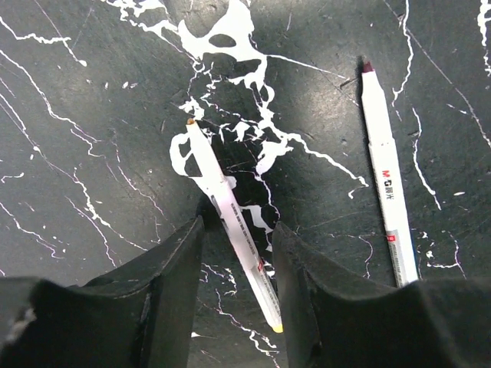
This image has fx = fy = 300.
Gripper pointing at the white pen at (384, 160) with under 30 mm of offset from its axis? no
